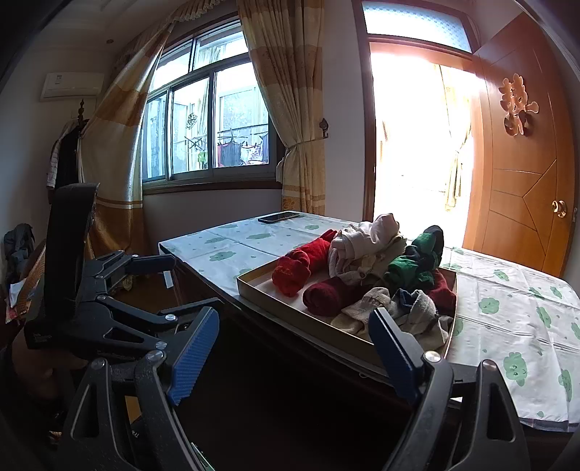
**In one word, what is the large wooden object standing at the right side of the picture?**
Door

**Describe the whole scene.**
A black gripper reaches toward a flat surface covered with a pale, leaf-patterned cloth, where a shallow container holds rolled and bunched fabric items in several colours. Behind it are a window with long curtains and an open wooden door with bright light coming through. Part of a person's hand and some hanging clothes can be seen on the left.

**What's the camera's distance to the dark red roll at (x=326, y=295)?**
297 mm

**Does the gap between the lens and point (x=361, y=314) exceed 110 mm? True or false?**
true

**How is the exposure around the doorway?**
The doorway is overexposed, with most of the view outside washed out to white.

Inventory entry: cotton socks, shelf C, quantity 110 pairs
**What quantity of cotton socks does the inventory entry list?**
The entry lists 110 pairs of cotton socks.

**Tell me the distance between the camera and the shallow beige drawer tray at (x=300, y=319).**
272 mm

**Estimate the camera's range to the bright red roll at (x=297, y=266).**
354 mm

